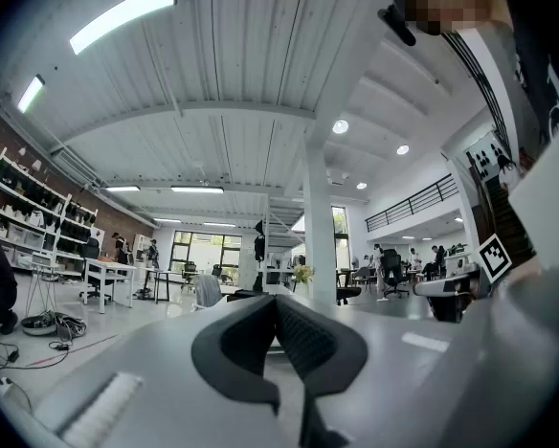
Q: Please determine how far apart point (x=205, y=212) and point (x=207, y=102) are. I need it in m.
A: About 4.107 m.
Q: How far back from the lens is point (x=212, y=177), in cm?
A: About 308.8 cm.
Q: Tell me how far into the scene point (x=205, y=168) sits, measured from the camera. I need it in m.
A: About 2.778 m.
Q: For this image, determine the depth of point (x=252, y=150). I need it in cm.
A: About 240.0 cm.
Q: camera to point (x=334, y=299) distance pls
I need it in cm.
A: About 130.3 cm.
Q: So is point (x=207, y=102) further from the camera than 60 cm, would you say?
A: Yep.
